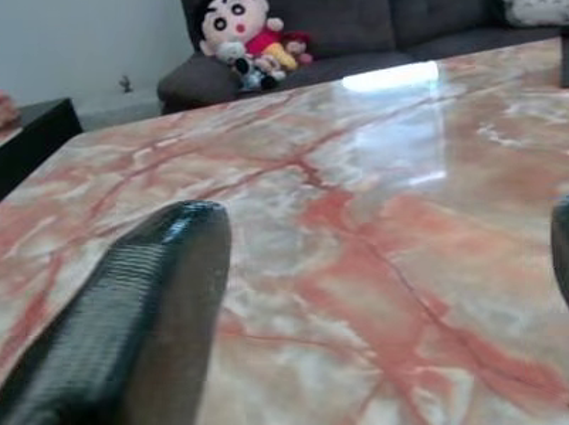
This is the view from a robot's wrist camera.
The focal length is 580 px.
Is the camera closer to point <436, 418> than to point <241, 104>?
yep
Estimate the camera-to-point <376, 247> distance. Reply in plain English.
Roughly 39.6 centimetres from the viewpoint.
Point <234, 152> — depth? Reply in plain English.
About 64.5 centimetres.
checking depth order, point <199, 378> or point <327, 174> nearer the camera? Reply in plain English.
Point <199, 378> is nearer.
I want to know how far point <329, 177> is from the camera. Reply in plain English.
52.0 centimetres from the camera.
